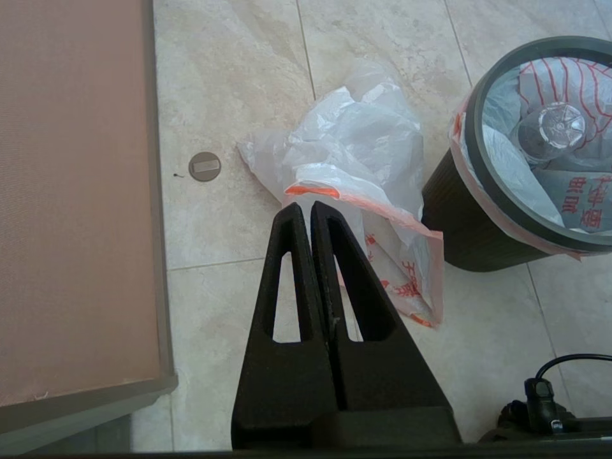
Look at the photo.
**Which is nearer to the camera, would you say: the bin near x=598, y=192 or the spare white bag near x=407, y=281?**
The bin.

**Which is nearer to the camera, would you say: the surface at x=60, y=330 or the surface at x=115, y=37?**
The surface at x=60, y=330.

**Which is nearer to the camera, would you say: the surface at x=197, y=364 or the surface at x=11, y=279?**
The surface at x=11, y=279.

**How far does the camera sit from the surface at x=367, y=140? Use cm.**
53.6 cm.

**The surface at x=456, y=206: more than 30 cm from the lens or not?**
Yes.

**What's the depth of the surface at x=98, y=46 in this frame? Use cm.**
51.9 cm.

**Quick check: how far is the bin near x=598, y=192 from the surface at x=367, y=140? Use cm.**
27.3 cm.

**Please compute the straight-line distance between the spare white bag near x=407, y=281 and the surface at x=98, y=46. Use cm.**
54.7 cm.

